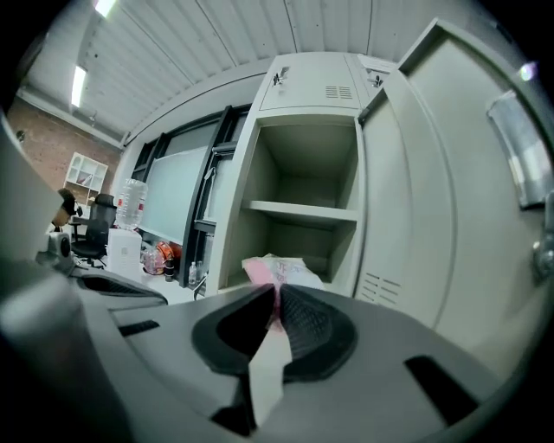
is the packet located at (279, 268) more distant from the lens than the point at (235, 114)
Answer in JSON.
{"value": false}

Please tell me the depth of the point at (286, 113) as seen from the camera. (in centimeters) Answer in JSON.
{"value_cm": 26.3}

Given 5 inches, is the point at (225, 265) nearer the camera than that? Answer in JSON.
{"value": false}

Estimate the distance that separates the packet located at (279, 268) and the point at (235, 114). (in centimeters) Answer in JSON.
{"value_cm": 198.2}

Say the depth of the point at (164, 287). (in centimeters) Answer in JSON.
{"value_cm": 95.1}

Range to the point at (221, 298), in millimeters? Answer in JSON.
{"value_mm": 73}

